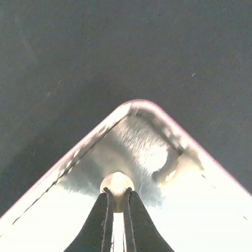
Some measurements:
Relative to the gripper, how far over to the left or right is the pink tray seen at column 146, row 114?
19 millimeters to the right

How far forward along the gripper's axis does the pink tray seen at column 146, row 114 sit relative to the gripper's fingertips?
58 millimeters

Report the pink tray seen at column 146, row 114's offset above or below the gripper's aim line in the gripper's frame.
19 millimeters up

